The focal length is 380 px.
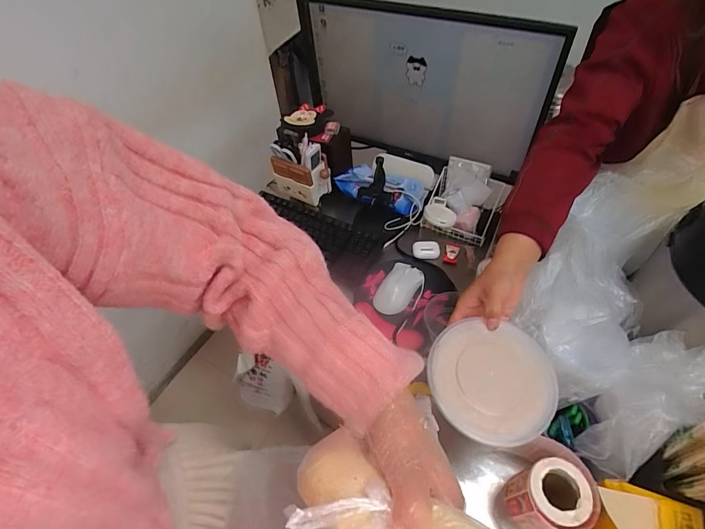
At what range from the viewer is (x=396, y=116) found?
0.918 meters

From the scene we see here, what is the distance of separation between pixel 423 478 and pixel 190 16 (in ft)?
2.761

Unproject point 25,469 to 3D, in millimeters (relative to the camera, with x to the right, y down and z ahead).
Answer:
(-149, 93, 174)

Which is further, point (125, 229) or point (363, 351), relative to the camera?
point (363, 351)

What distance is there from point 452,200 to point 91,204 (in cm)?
77.1

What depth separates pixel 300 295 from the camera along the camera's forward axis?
354 millimetres

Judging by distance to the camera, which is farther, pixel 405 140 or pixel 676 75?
pixel 405 140

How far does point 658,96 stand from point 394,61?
0.463 metres

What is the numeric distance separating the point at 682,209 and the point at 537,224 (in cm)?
28.4

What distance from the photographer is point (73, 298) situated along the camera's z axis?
0.668ft

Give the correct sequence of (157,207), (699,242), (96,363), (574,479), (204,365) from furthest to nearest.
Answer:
(204,365) > (699,242) > (574,479) > (157,207) > (96,363)

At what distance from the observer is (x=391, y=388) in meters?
0.305

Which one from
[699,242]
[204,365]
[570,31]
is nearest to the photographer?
[699,242]

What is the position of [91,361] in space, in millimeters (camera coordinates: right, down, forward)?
(-155, 58, 228)

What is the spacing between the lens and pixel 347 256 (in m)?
0.826

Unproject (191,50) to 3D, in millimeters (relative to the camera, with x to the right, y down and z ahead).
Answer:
(-323, -429, 767)

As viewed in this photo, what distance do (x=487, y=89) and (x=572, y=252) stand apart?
423 mm

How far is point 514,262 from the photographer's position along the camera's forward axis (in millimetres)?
507

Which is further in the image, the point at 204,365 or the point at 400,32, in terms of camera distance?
the point at 204,365

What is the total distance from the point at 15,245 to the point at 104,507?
0.157 metres

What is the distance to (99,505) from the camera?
0.218 metres

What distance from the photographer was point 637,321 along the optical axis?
0.617 meters

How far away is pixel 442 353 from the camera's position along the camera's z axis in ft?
1.530
